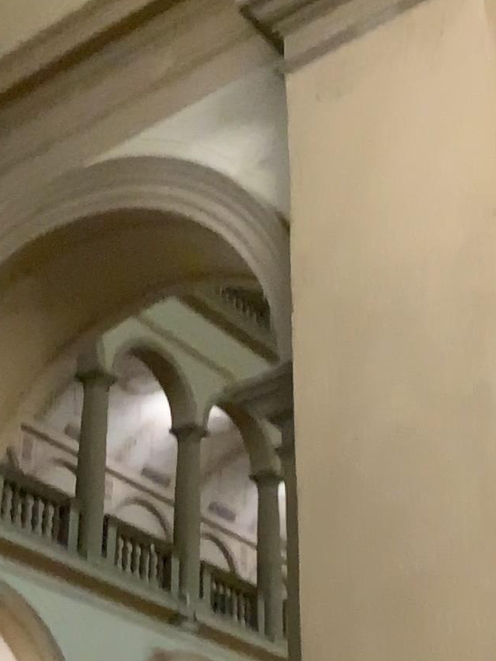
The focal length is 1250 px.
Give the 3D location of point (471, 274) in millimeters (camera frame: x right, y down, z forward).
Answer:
(453, -112, 2583)

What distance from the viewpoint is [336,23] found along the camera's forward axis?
3.14m

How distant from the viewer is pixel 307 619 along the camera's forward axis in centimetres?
246

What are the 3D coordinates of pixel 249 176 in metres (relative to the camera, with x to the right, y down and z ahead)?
(0.00, -0.43, 3.49)

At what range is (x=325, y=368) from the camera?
2.73 meters

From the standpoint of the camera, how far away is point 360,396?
2625mm

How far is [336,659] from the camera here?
238 cm

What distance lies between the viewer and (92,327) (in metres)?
4.38

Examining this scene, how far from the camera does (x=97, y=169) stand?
12.6 ft

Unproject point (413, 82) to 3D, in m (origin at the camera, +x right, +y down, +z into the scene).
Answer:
(0.38, -0.57, 2.94)

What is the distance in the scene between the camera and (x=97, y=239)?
409cm

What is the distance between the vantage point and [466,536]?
7.67 ft
